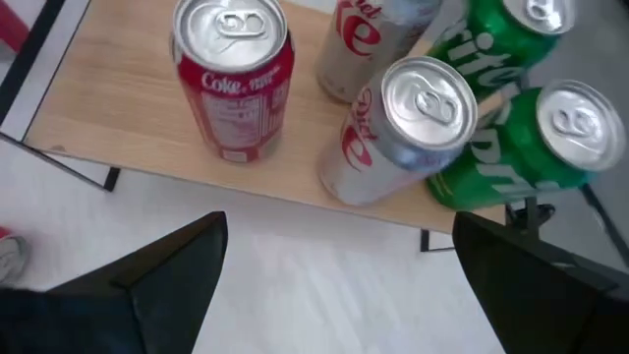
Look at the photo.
Toward the red can located at 232,49: must the green can located at 548,139 shift left or right in the frame? Answer in JSON.
Answer: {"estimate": "left"}
To land on the red can located at 232,49, should the silver can located at 409,126 move up or down on screen? Answer in JSON.
Answer: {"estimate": "up"}
Compared with the silver can located at 409,126, is the red can located at 232,49 on the right or the left in the picture? Answer in JSON.
Answer: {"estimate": "left"}
Starting from the red can located at 232,49, which way in the image do you go to reach the green can located at 548,139: up or down? Answer in JSON.
Answer: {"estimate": "down"}
width of the silver can located at 409,126 less than 3 cm? Answer in JSON.
Answer: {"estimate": false}
Does the green can located at 548,139 measure more than 3 cm in width? Answer in JSON.
Answer: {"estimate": true}
